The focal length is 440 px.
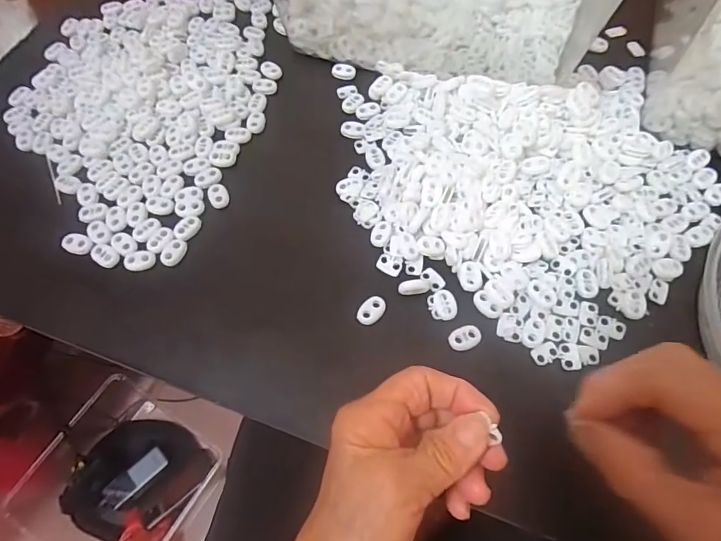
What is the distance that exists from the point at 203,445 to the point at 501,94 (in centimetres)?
92.0

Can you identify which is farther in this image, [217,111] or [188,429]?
[188,429]

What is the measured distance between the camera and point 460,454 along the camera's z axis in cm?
20.9

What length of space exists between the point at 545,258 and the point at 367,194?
14.5 cm

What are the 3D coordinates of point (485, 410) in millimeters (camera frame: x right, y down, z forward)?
(62, 70, 220)

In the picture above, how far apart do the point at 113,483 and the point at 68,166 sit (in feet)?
2.594

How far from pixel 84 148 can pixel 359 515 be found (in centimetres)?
36.8

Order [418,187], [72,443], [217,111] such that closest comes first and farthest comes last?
[418,187] < [217,111] < [72,443]

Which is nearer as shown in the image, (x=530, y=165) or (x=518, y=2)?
(x=530, y=165)

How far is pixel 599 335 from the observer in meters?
0.306

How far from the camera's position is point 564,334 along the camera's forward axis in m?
0.306

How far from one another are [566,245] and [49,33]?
1.748ft

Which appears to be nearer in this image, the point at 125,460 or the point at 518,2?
the point at 518,2

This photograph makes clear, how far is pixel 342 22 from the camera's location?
40.9 centimetres

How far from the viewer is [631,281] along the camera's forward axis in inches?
12.62

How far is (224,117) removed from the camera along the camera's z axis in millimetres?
391

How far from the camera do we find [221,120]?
391mm

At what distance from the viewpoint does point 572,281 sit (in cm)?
32.2

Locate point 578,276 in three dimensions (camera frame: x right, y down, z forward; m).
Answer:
(0.159, 0.005, 0.323)

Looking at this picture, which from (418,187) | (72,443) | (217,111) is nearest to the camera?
(418,187)

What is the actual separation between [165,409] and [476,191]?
877mm

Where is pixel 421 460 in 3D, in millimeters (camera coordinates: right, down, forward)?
(28, 87, 202)

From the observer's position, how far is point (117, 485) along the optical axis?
35.70 inches
